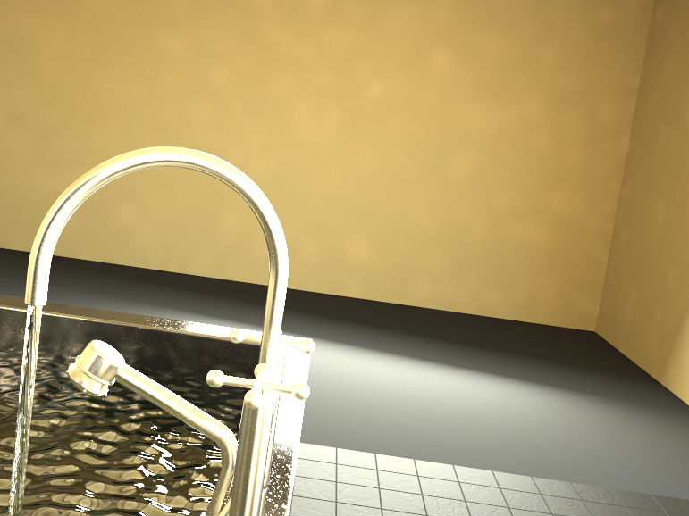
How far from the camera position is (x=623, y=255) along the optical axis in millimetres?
5771

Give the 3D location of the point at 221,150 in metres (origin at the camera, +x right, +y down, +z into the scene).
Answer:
(-0.93, -0.81, 5.92)

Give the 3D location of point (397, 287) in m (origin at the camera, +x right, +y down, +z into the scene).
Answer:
(0.40, 0.23, 6.09)

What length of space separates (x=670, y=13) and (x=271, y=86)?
2820 millimetres

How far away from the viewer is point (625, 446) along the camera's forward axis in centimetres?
374

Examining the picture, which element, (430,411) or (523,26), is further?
(523,26)

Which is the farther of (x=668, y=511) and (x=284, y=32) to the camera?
(x=284, y=32)

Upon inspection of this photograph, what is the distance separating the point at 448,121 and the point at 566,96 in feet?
2.88

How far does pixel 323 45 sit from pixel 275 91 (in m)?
0.49

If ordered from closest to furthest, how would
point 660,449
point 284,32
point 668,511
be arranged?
point 668,511 → point 660,449 → point 284,32

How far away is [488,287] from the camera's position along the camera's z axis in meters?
6.10

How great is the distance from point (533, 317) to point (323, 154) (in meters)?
2.01

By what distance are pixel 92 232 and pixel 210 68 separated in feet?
5.10

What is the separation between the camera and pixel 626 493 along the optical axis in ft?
10.5

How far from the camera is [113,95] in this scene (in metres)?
5.84

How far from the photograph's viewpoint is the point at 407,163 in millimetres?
5943

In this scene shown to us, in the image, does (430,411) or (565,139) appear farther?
(565,139)

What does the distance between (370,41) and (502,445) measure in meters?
3.35

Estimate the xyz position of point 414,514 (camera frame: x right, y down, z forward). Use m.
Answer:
(0.23, 0.87, 2.75)

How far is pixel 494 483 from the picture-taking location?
3104 mm

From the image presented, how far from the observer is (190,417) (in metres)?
0.92

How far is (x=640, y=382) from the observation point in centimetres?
489

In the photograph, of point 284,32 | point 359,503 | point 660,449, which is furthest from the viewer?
point 284,32
